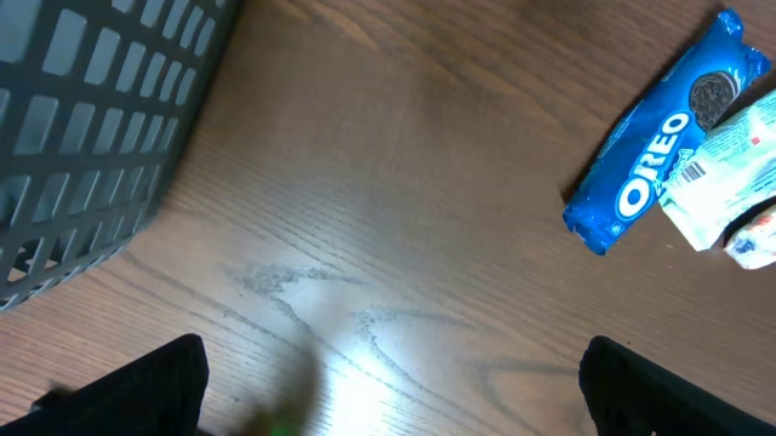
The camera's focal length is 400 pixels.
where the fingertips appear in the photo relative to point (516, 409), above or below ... Above
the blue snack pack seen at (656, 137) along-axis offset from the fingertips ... 221 mm
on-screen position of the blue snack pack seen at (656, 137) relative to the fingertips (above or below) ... Above
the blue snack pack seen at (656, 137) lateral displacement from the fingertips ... Right by 201 mm
